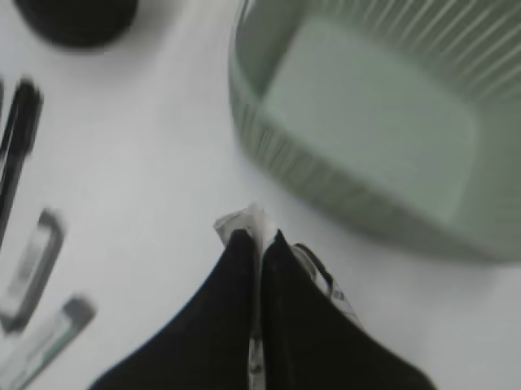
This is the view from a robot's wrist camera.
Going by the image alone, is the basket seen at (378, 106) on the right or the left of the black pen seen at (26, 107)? Right
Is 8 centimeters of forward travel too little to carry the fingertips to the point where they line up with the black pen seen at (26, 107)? Yes
